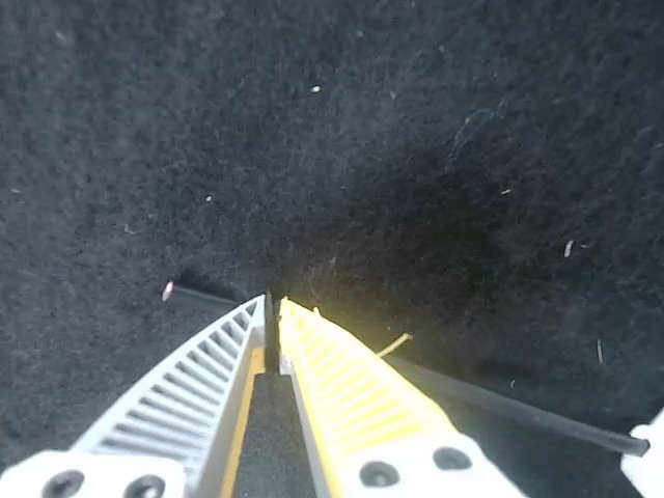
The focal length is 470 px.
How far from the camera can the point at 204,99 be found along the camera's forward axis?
93 millimetres

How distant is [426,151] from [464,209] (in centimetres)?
1.6

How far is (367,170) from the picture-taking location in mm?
99

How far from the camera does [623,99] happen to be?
3.74 inches

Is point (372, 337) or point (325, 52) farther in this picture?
point (372, 337)

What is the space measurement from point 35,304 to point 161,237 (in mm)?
36

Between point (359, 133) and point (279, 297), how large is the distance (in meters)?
0.04

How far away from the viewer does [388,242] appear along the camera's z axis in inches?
4.20

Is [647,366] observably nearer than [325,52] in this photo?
No

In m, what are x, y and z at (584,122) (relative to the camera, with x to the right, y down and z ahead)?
(0.054, -0.024, 0.097)

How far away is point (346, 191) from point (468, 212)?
0.03m

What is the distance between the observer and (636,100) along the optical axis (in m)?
0.10

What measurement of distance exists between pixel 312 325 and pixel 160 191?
44mm

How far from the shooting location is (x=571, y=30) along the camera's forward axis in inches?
3.52

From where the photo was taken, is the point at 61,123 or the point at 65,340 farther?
the point at 65,340

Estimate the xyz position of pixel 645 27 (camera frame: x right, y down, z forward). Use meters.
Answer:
(0.062, -0.041, 0.090)

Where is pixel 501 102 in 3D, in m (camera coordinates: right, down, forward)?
(0.036, -0.028, 0.094)

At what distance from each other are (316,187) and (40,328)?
7.6cm

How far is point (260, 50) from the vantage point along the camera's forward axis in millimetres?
89

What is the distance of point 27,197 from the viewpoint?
0.10 metres

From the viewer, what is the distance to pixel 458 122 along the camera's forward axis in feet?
0.32
